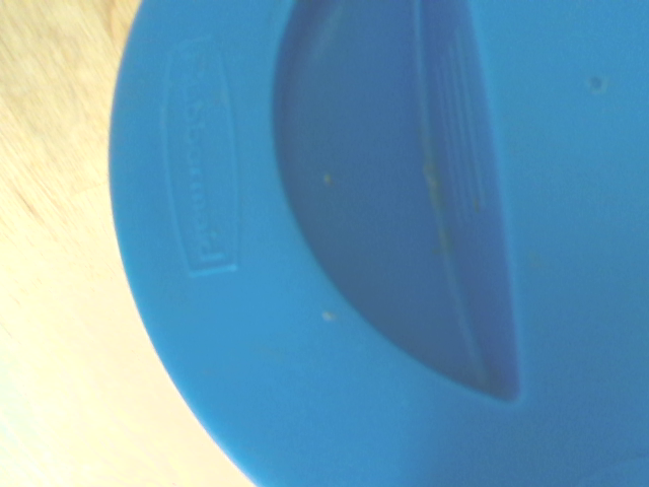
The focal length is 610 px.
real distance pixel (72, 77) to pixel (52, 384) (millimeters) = 199
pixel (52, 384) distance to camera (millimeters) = 374
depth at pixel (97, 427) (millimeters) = 406
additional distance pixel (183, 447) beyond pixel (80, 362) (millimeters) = 70
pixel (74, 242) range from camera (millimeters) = 315
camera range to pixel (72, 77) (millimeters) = 264
